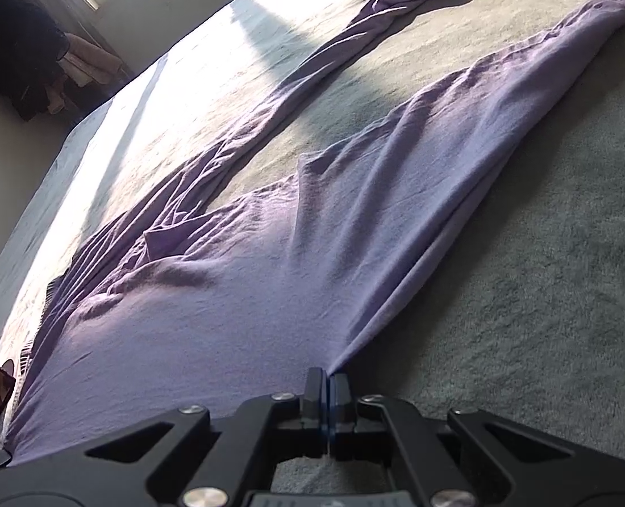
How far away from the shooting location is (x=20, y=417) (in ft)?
0.942

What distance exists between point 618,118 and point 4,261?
1.349m

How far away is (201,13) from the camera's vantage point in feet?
7.354

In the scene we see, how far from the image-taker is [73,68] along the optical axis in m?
2.102

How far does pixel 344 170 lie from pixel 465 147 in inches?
2.92

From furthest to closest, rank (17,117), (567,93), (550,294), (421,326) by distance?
1. (17,117)
2. (567,93)
3. (421,326)
4. (550,294)

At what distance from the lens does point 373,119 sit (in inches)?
10.30

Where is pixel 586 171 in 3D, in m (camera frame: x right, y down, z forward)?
(0.113, -0.036, 0.147)

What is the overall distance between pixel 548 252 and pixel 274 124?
0.857 feet

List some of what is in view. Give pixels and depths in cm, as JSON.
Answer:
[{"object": "bed", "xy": [611, 269], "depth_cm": 12.0}, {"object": "purple trousers", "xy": [304, 251], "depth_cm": 22.0}]

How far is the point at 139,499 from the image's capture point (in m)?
0.053

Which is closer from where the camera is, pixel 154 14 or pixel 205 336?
pixel 205 336

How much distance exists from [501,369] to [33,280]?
717 millimetres

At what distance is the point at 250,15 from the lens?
85.5 cm

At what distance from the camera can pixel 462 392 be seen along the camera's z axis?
0.420 ft

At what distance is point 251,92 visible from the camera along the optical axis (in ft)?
1.487

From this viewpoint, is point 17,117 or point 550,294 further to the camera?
point 17,117

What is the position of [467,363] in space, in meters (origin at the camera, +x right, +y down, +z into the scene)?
(0.053, 0.037, 0.133)
